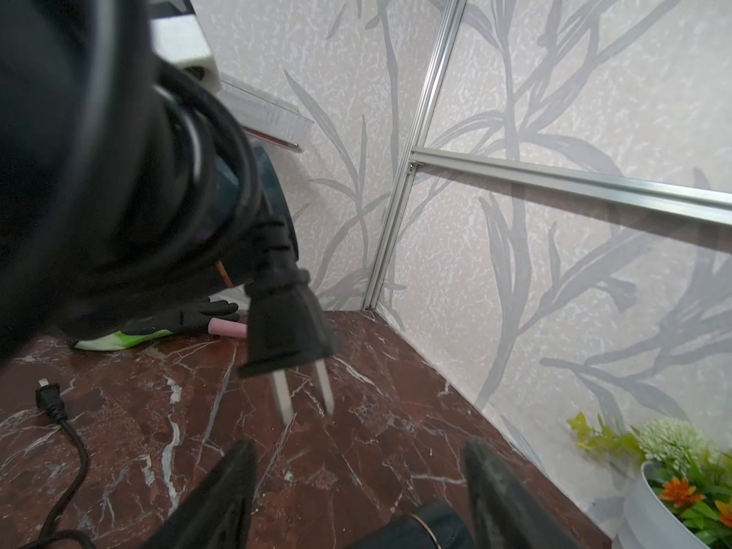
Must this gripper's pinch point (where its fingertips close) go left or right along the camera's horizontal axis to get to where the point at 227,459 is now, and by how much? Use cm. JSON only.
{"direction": "left", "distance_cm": 3.5}

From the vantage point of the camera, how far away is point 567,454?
0.469m

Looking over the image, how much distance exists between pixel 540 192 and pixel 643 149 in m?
0.134

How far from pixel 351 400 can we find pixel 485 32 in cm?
72.4

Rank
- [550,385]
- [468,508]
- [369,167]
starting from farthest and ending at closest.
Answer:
[369,167] → [550,385] → [468,508]

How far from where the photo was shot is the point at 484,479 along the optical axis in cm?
7.9

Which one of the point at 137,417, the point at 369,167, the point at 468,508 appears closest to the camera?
the point at 137,417

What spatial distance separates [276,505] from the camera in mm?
307

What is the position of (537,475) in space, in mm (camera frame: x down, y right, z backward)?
(275, 251, -457)

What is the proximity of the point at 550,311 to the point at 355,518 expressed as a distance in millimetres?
406

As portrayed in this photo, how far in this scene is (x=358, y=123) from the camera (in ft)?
2.306

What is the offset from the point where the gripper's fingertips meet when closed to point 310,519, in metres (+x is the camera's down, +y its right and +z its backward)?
(0.178, -0.054, -0.210)

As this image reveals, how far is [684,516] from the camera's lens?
29.4 cm

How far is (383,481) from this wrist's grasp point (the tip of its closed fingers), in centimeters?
33.1

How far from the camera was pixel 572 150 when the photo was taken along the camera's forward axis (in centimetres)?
50.0

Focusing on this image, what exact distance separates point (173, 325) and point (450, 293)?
0.528 m

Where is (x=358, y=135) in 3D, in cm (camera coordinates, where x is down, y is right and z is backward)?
(-30.0, -1.9, -71.2)

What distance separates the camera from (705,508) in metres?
0.281

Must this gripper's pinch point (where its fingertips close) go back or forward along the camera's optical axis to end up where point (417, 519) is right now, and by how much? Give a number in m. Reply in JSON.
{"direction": "forward", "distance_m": 0.180}

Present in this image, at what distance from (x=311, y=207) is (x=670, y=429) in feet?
2.196

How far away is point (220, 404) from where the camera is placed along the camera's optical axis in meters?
0.401

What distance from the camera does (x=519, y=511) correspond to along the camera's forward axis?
0.214 ft

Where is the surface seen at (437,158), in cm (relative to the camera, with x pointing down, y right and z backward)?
(-24.1, 15.7, -69.0)

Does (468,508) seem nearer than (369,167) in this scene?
Yes

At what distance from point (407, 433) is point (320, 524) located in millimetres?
182

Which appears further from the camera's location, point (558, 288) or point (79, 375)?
point (558, 288)

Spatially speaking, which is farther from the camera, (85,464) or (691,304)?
(691,304)
